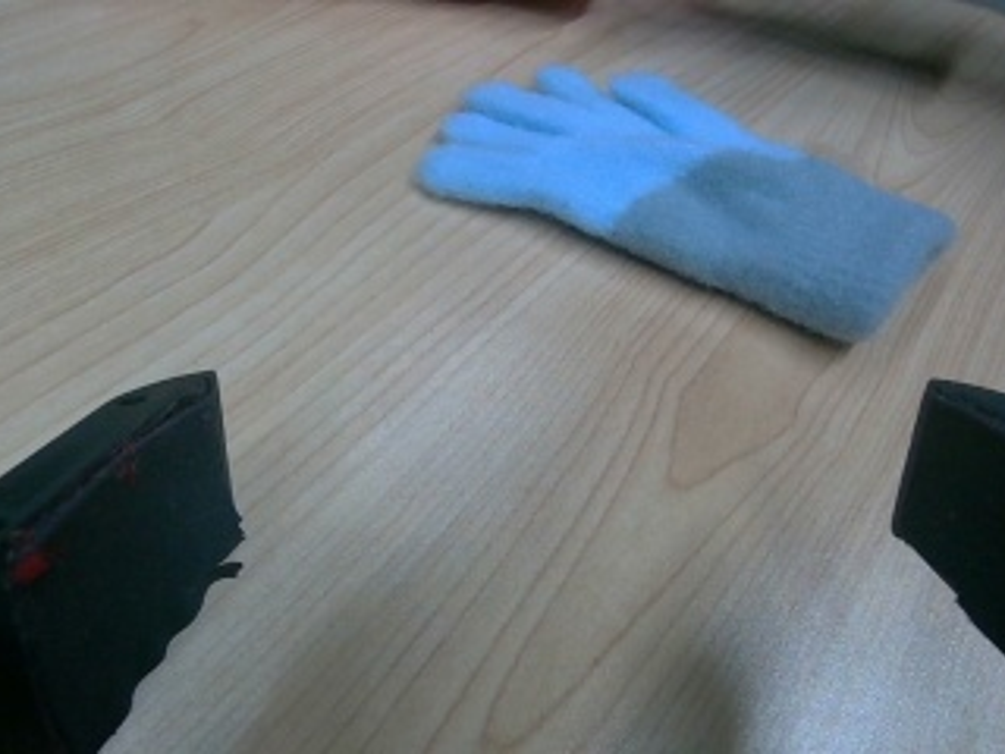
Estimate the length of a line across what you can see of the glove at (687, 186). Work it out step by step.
Actual size: about 12.8 cm
Endpoints: (467, 107), (922, 271)
Size in the image = sqrt((922 - 467)^2 + (271 - 107)^2) = 484 px
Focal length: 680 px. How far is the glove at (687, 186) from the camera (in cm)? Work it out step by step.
Distance = focal length * actual size / size in the image = 680 * 12.8 / 484 = 18.0 cm
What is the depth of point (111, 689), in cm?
6.5
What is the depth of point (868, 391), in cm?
14.9
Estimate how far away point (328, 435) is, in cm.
13.3
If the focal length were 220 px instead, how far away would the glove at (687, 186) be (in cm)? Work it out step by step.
Distance = focal length * actual size / size in the image = 220 * 12.8 / 484 = 5.8 cm
